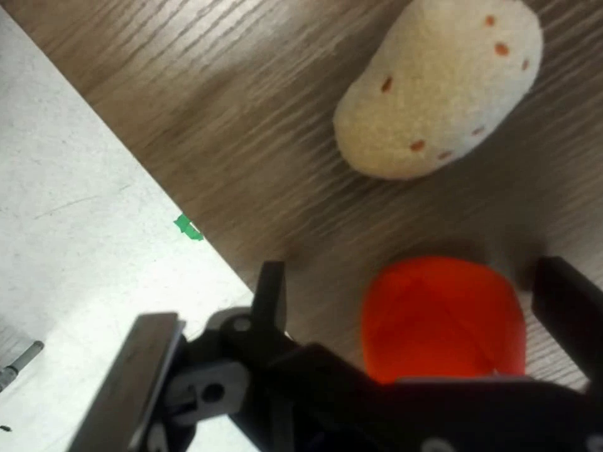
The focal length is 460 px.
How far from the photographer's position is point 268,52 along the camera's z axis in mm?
145

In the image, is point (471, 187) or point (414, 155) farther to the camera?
point (471, 187)

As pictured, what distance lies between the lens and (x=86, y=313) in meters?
1.105

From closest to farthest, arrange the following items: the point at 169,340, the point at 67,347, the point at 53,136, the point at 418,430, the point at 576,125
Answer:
the point at 418,430
the point at 169,340
the point at 576,125
the point at 53,136
the point at 67,347

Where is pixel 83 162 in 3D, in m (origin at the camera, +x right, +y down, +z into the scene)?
(-0.436, -0.129, 0.963)

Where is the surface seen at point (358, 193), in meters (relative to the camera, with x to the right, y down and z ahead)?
(0.020, -0.011, 0.158)

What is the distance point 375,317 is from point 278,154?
63 millimetres

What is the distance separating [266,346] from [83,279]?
107.9cm

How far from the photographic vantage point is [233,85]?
0.495ft

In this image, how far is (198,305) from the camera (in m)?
1.049

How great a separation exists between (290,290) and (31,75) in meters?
0.941

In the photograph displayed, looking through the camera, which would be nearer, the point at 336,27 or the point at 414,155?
the point at 414,155

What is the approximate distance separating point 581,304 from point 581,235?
3.9cm

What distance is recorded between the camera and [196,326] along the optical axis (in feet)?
3.525

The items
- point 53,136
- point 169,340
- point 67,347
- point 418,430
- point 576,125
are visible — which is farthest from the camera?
point 67,347

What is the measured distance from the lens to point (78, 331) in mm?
1129

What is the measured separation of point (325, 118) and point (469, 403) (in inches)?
3.91

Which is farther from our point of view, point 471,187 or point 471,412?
point 471,187

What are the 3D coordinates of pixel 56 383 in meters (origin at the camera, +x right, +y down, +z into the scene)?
(-0.606, 0.392, 1.194)

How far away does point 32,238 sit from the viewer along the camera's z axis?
105.3 centimetres

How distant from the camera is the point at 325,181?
158 millimetres

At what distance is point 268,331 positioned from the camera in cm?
11.3

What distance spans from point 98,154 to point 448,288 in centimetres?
94.4
